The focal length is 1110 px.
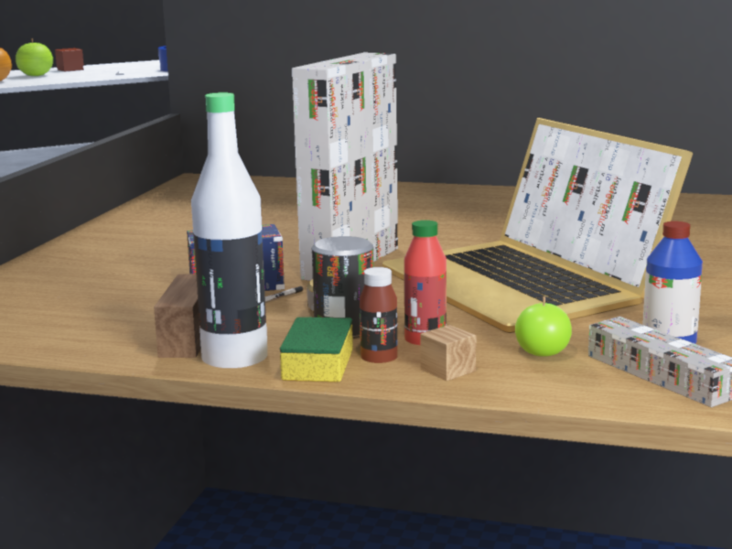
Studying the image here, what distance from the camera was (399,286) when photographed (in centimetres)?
152.1

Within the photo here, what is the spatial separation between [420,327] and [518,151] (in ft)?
2.79

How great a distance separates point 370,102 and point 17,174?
56.1cm

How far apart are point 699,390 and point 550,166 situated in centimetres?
56.6

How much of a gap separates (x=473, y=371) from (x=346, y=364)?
0.14 metres

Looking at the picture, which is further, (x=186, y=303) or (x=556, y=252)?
(x=556, y=252)

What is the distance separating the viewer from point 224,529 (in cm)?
230.0

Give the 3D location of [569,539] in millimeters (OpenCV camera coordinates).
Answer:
(409, 532, 2235)

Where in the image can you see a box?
(662, 360)

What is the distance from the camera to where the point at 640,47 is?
1.96 m

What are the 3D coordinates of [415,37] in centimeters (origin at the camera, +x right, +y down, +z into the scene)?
(9.2, -43.9, 205.7)

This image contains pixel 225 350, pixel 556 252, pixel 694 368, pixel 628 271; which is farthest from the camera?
pixel 556 252

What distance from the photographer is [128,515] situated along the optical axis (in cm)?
211.5

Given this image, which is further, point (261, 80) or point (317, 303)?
point (261, 80)

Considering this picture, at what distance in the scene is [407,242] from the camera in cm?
173.7

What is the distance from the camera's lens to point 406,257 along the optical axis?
1292 millimetres

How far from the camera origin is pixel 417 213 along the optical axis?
1907 millimetres

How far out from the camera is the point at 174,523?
232.2 cm

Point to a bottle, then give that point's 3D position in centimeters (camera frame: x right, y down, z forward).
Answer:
(673, 284), at (34.8, 1.1, 125.8)
